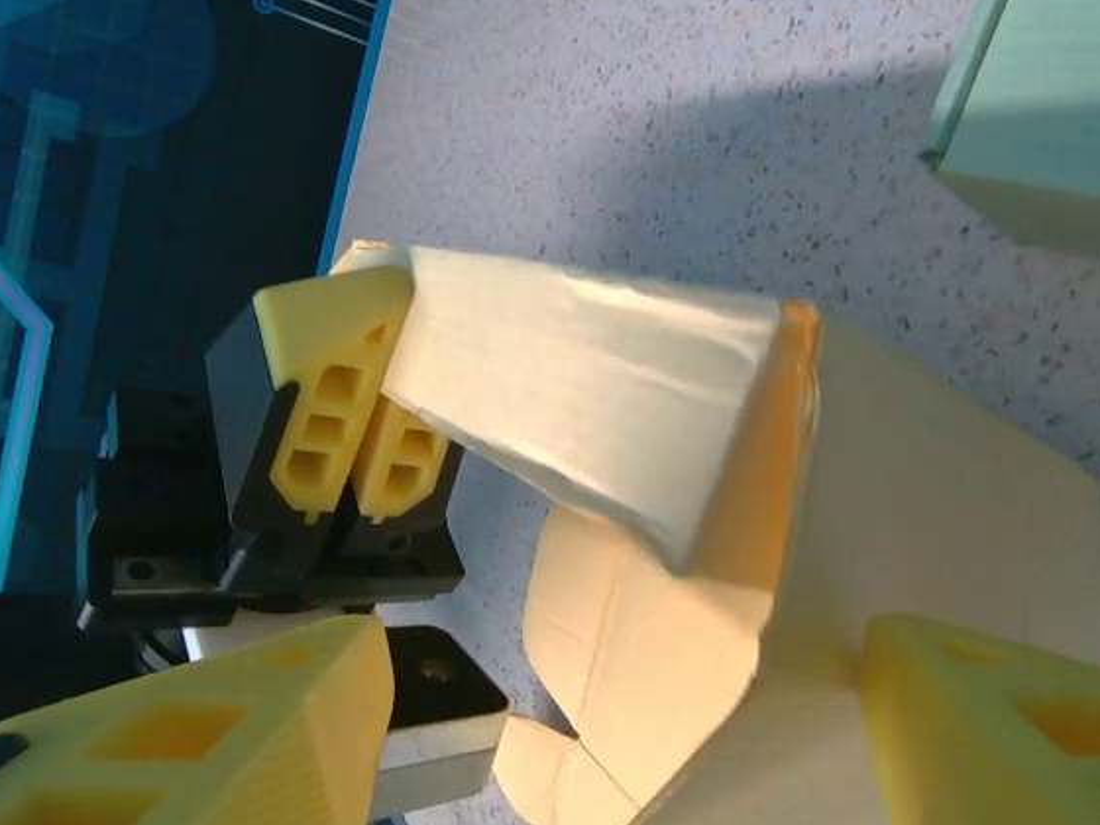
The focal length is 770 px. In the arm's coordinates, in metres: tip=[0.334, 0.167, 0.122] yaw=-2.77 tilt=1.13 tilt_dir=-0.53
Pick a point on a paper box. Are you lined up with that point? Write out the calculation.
Paper box: at (816, 488)
Spot straight below the gripper: (1061, 639)
Error right in the picture ≈ 0.018 m, ignoring height (the point only appears left of the landing spot because of the viewpoint)
Error up in the picture ≈ 0.020 m
Picture right, in the arm's axes = (cos(yaw), sin(yaw)) = (cos(-2.77), sin(-2.77)) = (-0.932, -0.363)
Picture up, in the arm's axes = (-sin(yaw), cos(yaw)) = (0.363, -0.932)
Move = error right * picture right + error up * picture up = 0.018 * (-0.932, -0.363) + 0.020 * (0.363, -0.932) = (-0.010, -0.025) m
Target = tip + move = (0.334, 0.167) + (-0.010, -0.025) = (0.324, 0.142) m
Distance to move = sqrt((-0.010)^2 + (-0.025)^2) = 0.027 m
Lined up (within 0.02 m)? 0.027 >= 0.02, so no
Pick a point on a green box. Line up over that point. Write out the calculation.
Green box: at (1087, 114)
Spot straight below the gripper: (1061, 639)
Error right in the picture ≈ 0.039 m
Error up in the picture ≈ 0.087 m
Picture right, in the arm's axes = (cos(yaw), sin(yaw)) = (cos(-2.77), sin(-2.77)) = (-0.932, -0.363)
Picture up, in the arm's axes = (-sin(yaw), cos(yaw)) = (0.363, -0.932)
Move = error right * picture right + error up * picture up = 0.039 * (-0.932, -0.363) + 0.087 * (0.363, -0.932) = (-0.005, -0.095) m
Target = tip + move = (0.334, 0.167) + (-0.005, -0.095) = (0.329, 0.072) m
Distance to move = sqrt((-0.005)^2 + (-0.095)^2) = 0.095 m
Lined up before moving (within 0.02 m)? 0.095 >= 0.02, so no
